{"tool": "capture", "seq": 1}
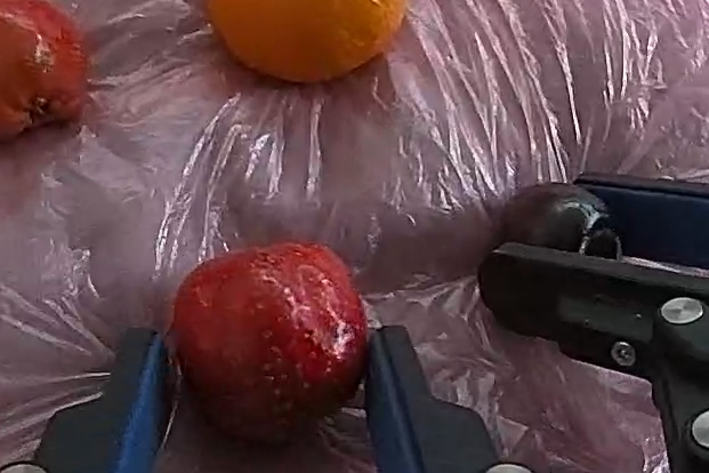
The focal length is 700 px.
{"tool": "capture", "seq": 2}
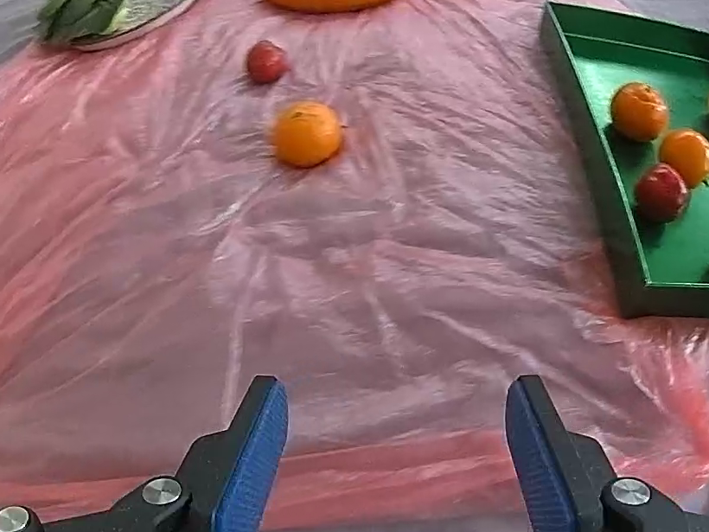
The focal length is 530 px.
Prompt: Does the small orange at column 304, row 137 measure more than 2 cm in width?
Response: yes

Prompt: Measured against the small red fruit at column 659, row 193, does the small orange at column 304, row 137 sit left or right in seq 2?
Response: left

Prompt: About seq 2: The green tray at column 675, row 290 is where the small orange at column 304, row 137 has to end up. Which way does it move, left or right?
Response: right

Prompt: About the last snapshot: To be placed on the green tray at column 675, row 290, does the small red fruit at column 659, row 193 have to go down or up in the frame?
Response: down

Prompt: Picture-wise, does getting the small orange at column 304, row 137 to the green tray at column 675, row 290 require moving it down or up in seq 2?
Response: down

